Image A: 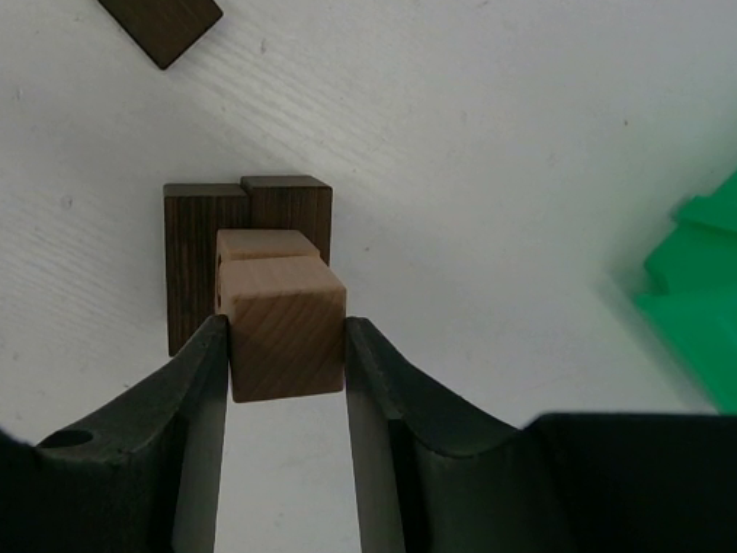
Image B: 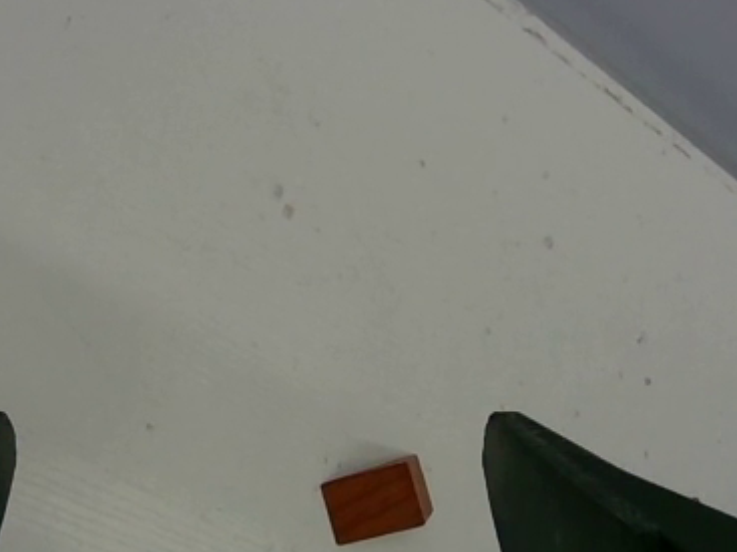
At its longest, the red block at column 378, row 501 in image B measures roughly 48 mm.
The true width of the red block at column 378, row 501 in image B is 32 mm.
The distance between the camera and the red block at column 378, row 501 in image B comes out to 362 mm.
